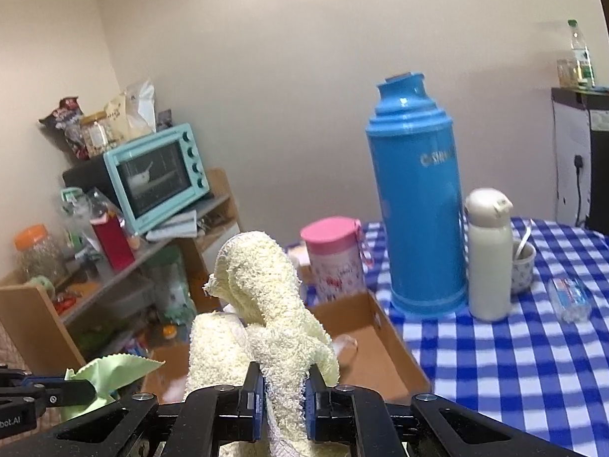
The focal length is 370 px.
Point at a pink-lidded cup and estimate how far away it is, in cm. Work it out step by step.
Location: (334, 256)
Edges: (310, 264), (360, 251)
Apparent span = √((360 − 310)² + (264 − 251)²) = 52 px
Real span ≈ 8.2 cm
Depth = focal length × real span ÷ apparent span = 370 × 8.2 ÷ 52 = 58.3 cm
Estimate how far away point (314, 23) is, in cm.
100.1
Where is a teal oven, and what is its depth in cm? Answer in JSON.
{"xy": [157, 177], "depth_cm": 118.4}
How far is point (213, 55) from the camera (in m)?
1.169
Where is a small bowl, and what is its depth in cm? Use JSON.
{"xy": [522, 261], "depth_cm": 48.6}
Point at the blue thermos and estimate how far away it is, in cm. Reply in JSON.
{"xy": [421, 196], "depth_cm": 46.3}
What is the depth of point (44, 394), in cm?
19.2
